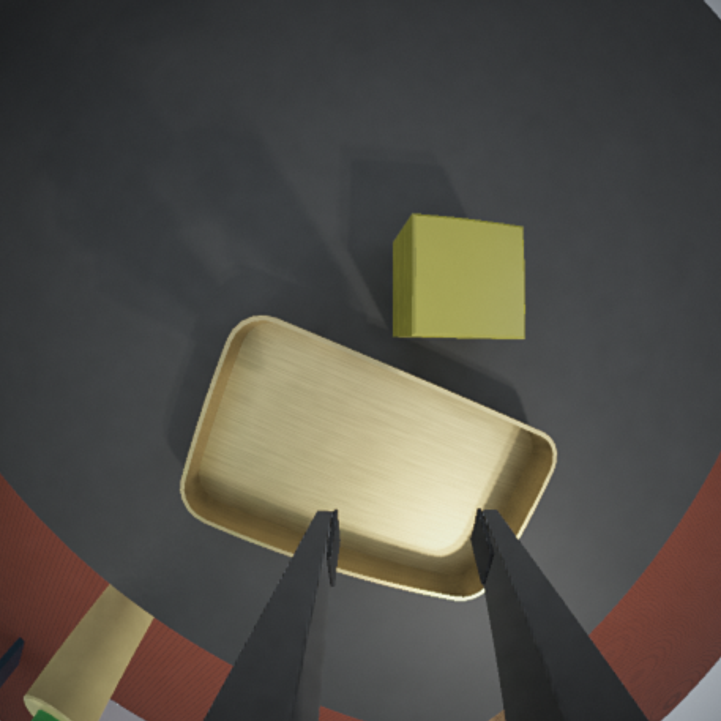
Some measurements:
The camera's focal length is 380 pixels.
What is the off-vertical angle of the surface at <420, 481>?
around 90°
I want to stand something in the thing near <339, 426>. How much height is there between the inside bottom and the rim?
around 2.5 cm
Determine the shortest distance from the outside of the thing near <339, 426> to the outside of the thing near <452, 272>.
around 1.5 cm
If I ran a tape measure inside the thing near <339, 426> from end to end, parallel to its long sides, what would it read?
around 18.1 cm
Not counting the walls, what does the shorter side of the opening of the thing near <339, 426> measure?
around 10.7 cm
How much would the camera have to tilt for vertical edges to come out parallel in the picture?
around 85°
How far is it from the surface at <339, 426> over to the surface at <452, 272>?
around 10.1 cm
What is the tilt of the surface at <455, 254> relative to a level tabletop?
around 0°
